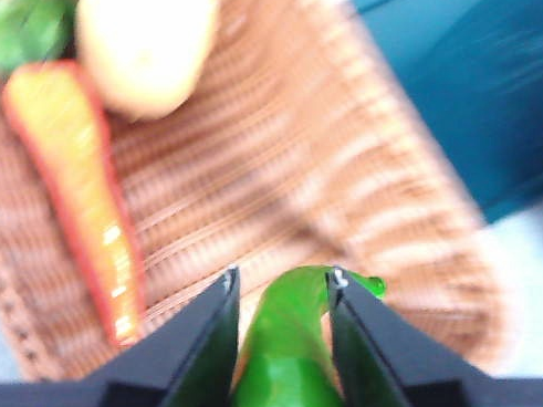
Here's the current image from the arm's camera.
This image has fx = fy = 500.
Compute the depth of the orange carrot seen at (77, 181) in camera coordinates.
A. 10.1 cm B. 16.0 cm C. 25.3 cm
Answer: C
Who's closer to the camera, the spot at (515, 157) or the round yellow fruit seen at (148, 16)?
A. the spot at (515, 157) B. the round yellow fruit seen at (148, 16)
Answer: B
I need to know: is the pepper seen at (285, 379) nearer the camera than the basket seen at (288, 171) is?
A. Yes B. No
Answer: A
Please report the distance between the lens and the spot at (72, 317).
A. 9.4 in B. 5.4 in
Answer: A
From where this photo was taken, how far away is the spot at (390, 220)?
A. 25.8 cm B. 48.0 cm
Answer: A
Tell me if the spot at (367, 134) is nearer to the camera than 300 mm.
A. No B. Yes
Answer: B
